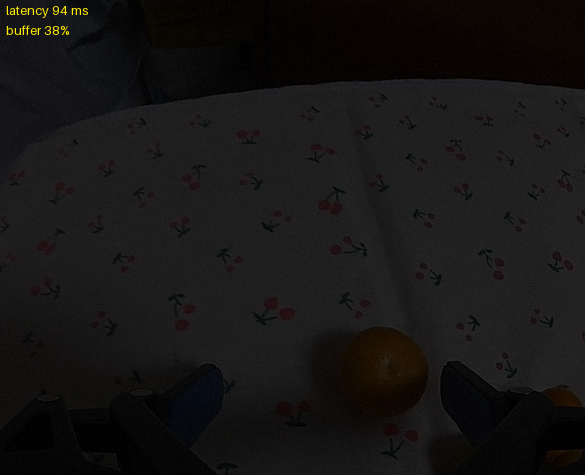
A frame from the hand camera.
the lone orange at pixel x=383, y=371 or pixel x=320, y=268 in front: lone orange at pixel x=383, y=371
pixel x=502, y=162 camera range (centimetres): 24.0
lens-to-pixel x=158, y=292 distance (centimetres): 19.4
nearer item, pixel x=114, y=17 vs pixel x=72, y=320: pixel x=72, y=320
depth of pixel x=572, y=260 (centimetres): 20.1
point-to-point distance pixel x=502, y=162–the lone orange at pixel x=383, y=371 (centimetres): 16.5
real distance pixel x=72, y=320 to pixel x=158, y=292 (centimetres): 4.6
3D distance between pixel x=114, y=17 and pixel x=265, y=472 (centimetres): 47.8
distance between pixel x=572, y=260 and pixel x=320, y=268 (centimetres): 14.2
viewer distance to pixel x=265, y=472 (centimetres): 14.8
